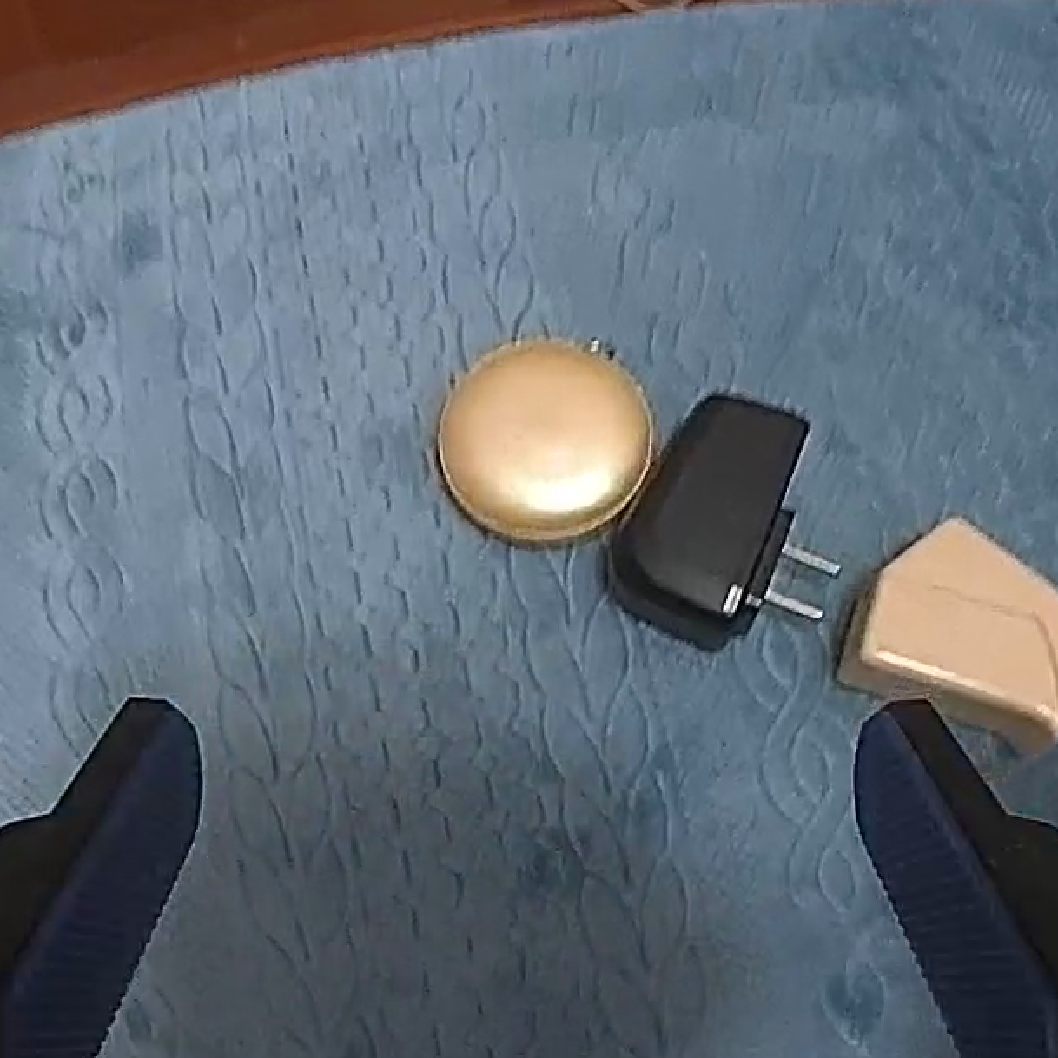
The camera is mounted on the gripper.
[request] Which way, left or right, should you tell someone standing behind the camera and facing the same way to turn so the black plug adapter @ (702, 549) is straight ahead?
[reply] right
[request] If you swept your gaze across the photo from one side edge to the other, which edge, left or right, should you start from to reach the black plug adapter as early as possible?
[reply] right
